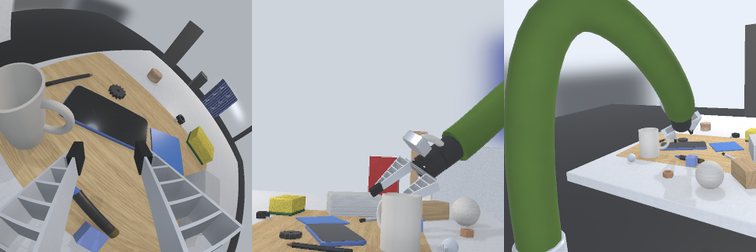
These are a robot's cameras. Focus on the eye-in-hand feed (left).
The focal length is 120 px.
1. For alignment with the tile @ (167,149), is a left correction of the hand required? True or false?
False.
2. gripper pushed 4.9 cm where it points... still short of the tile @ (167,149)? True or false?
True.
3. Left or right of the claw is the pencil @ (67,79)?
Left.
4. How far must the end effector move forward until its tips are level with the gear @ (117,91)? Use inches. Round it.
6 in.
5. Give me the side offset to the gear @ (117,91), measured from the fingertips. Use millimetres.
Right by 18 mm.
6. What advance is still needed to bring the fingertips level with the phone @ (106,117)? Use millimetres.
99 mm.
